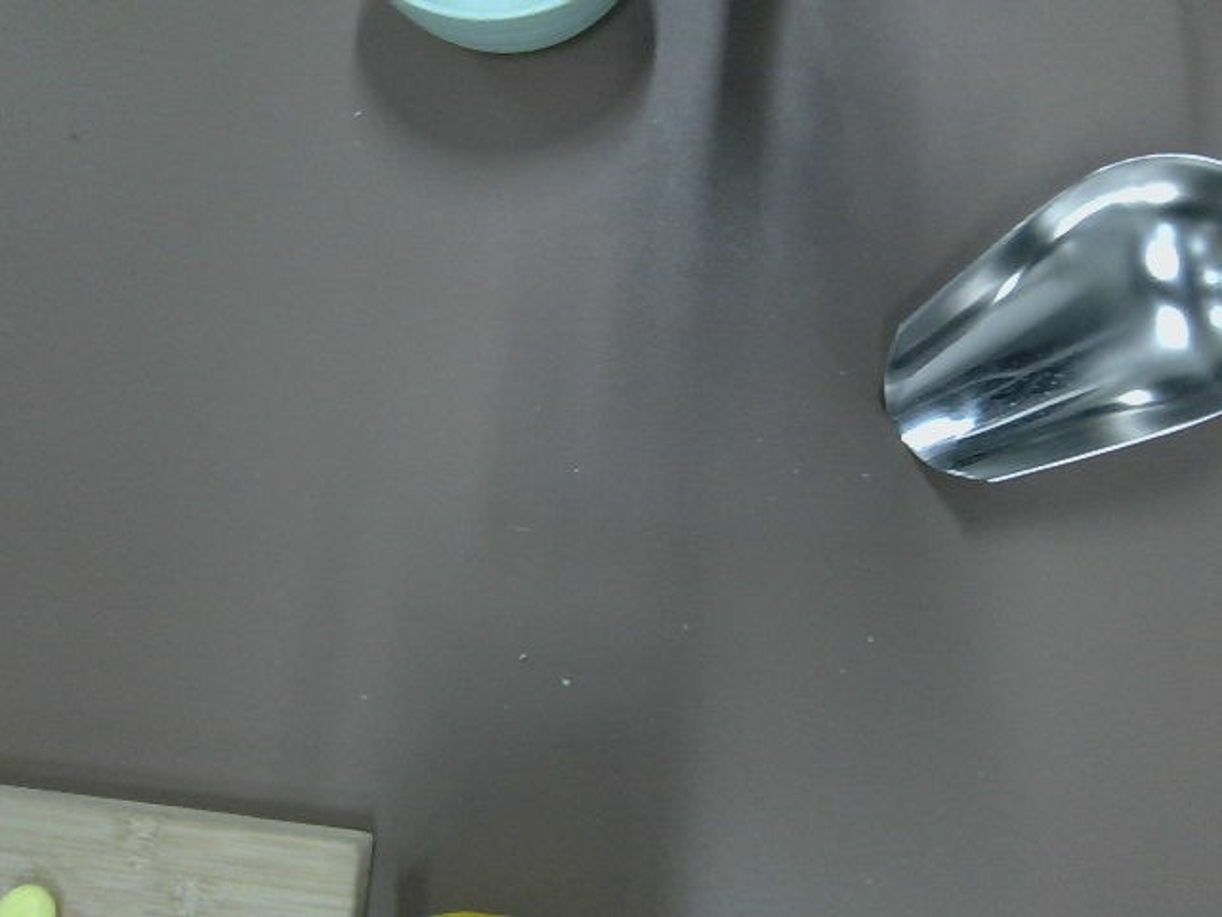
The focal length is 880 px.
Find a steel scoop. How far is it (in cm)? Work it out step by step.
Pixel: (1072, 348)
Edge pixels: (1033, 213), (1102, 452)
Span in pixels = sqrt((1102 - 1033)**2 + (452 - 213)**2) = 249 px
Actual span ~ 9.1 cm
Distance = focal length * actual span / span in pixels = 880 * 9.1 / 249 = 32.2 cm
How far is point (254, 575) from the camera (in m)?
0.358
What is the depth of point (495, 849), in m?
0.334
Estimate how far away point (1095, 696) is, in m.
0.329
